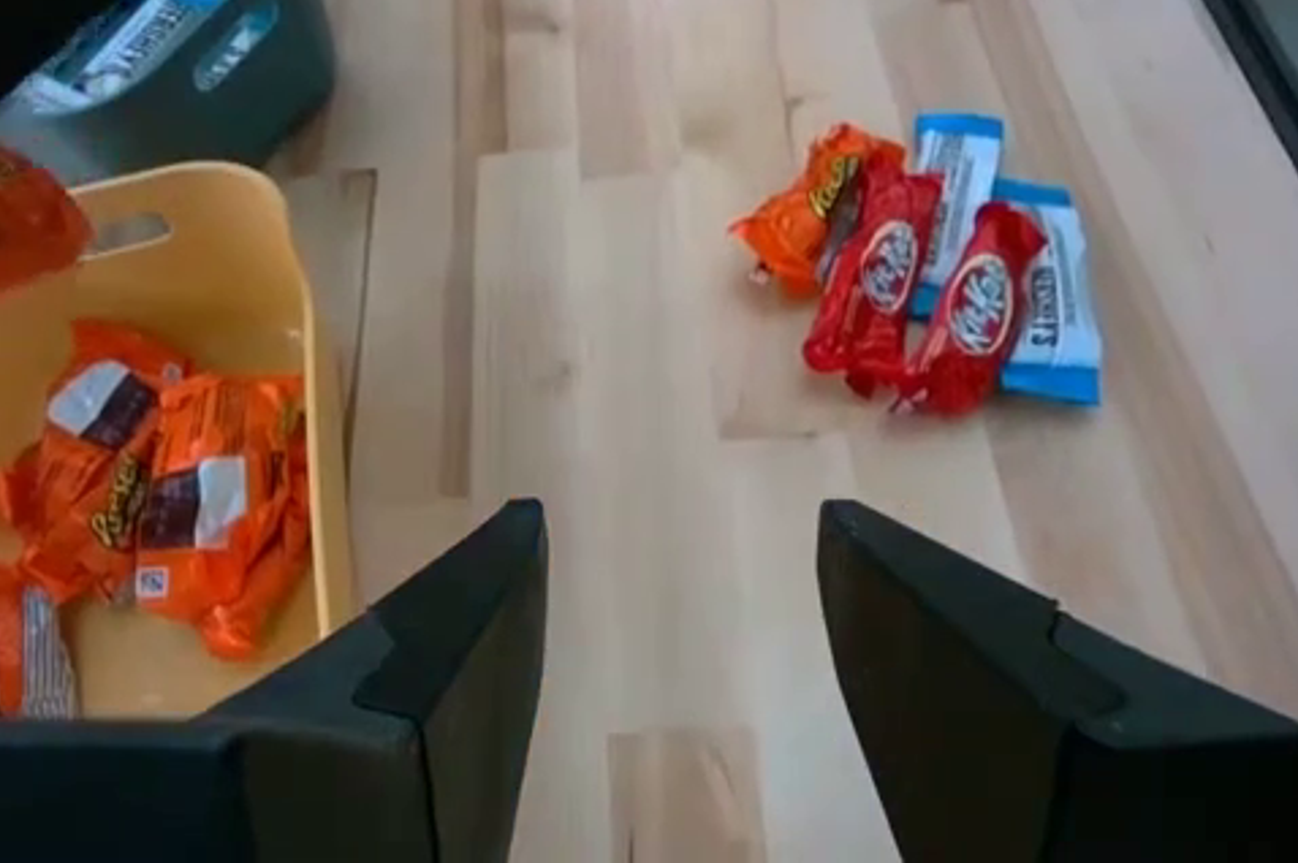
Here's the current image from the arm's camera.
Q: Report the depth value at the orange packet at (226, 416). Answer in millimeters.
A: about 280 mm
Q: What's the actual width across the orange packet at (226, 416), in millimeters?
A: about 37 mm
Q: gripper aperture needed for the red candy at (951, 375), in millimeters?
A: about 28 mm
